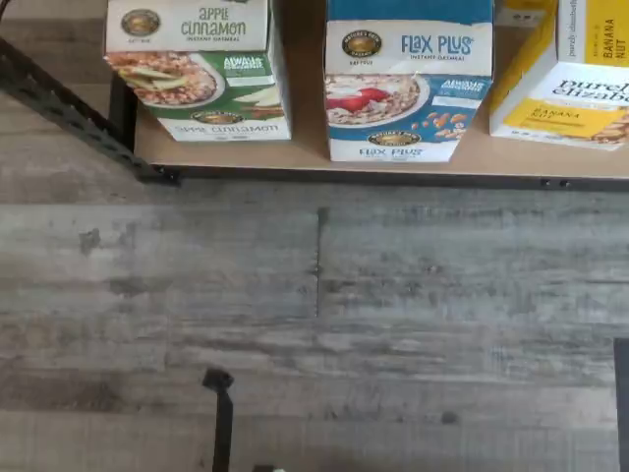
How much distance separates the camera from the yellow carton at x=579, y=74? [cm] 45.0cm
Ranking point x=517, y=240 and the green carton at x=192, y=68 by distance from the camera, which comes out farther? point x=517, y=240
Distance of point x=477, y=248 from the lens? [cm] 69.7cm
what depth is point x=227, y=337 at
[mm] 704mm
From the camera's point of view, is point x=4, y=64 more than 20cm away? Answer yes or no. yes
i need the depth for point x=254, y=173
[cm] 67.9cm
